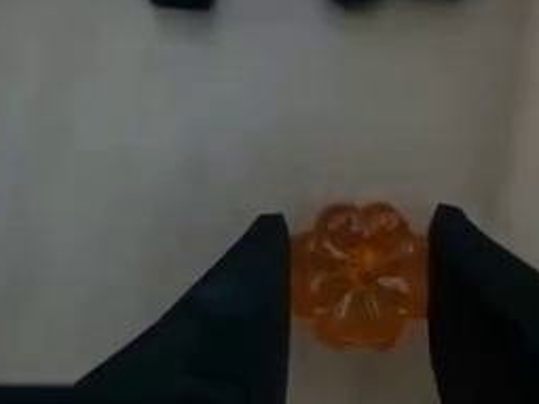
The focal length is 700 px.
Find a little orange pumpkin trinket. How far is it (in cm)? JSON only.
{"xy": [358, 254], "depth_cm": 10.1}
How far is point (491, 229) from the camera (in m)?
0.12
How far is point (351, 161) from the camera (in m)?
0.12
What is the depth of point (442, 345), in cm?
9.1
